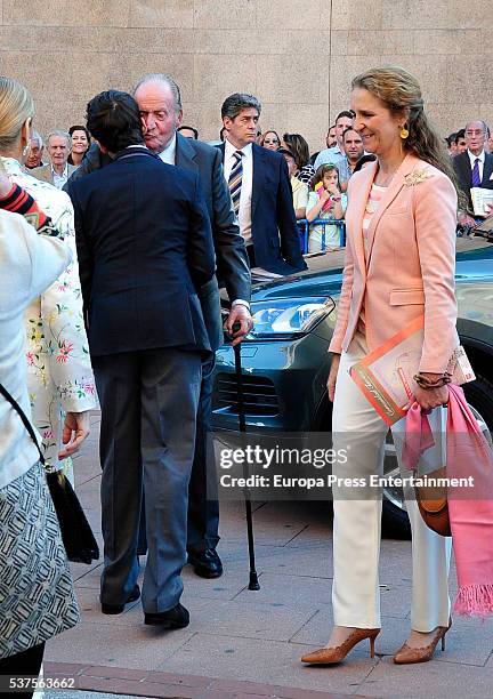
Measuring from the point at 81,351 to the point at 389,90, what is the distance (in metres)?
1.35

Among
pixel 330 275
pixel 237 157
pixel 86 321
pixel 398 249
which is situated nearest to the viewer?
pixel 398 249

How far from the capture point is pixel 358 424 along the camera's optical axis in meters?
4.59

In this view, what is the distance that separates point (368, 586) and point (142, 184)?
1.67 meters

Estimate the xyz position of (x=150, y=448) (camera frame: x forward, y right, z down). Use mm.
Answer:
(5055, -367, 375)

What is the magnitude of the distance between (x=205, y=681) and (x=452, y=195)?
1824mm

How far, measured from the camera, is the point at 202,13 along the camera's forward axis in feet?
65.3

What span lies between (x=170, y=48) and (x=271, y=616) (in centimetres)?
1585

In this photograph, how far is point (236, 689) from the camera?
4.39m

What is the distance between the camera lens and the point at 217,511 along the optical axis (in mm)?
5922

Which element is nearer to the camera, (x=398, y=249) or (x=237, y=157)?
(x=398, y=249)

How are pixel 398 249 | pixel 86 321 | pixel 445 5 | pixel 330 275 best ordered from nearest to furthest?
pixel 398 249, pixel 86 321, pixel 330 275, pixel 445 5

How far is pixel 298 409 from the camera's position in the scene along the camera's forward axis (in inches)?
245

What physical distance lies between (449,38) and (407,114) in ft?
51.5

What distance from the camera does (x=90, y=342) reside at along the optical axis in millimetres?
5031

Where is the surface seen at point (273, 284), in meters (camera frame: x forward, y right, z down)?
(6.75, 0.14, -0.33)

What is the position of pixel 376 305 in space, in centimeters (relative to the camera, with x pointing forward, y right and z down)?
(451, 44, -15)

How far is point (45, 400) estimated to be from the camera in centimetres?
461

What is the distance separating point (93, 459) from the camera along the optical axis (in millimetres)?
7895

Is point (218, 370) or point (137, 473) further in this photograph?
point (218, 370)

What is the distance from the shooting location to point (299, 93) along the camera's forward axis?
19828mm

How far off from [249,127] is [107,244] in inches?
163

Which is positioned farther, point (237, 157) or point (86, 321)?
point (237, 157)
